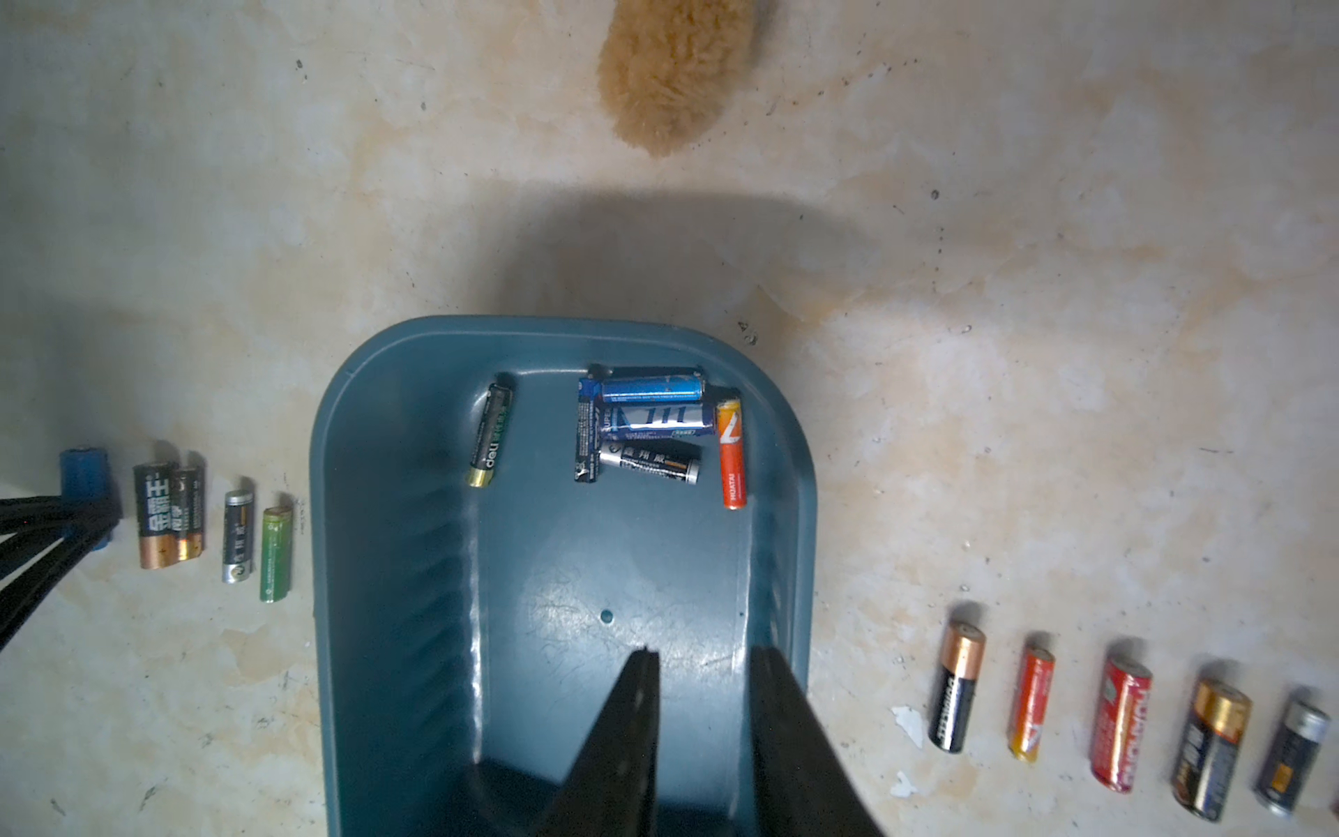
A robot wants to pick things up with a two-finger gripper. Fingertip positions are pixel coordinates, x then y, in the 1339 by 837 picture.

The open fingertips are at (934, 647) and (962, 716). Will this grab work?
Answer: No

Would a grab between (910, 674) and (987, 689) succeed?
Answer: Yes

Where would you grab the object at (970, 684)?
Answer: [[907, 669], [991, 686]]

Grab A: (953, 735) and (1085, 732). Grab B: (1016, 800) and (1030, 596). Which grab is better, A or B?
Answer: B

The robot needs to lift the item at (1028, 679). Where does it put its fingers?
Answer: [[985, 694], [1061, 707]]

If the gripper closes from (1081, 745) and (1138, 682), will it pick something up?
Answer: No

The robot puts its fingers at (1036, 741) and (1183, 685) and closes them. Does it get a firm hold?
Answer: No

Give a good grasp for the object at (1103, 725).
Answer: [[1066, 707], [1153, 721]]

